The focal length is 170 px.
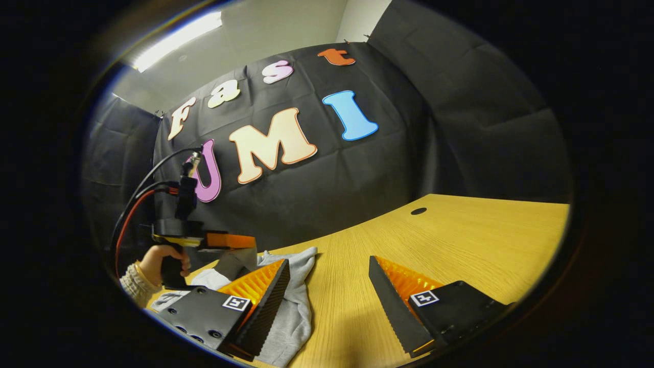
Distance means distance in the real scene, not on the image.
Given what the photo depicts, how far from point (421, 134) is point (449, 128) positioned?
16.8 centimetres

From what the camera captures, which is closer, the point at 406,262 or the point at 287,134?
the point at 406,262

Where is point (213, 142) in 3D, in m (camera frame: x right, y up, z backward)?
(-0.607, 0.277, -0.687)

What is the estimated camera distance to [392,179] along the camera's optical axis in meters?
0.67

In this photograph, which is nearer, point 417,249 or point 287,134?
point 417,249

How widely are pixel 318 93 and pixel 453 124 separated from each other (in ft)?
2.30

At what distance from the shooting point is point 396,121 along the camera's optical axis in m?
0.67

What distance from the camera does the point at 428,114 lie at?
66.8 cm

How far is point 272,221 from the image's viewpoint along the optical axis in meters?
0.69

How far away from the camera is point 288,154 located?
68.5 cm

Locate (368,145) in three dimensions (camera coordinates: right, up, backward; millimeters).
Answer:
(177, 209, -671)

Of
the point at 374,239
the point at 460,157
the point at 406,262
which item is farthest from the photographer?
the point at 460,157

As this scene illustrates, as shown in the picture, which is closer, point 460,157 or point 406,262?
point 406,262

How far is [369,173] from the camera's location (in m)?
0.67

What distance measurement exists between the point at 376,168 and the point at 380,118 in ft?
0.90

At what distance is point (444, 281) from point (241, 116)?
1010 mm

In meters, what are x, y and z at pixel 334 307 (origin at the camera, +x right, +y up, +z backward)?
(0.011, -0.203, -0.185)

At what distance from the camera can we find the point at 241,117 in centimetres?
70.5

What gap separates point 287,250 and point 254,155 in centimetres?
49.2

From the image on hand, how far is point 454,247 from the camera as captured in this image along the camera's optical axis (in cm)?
21.1

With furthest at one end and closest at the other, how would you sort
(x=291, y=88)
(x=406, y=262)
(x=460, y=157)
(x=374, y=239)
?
(x=291, y=88) > (x=460, y=157) > (x=374, y=239) > (x=406, y=262)

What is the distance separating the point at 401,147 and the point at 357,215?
1.291 ft

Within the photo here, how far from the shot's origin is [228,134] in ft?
2.28
